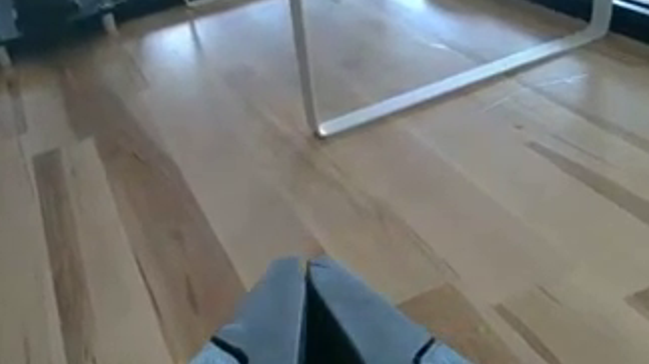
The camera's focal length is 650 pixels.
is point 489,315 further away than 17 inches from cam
no

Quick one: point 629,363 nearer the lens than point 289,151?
yes

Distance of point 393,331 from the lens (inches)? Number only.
3.1

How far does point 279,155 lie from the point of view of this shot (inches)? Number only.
15.9

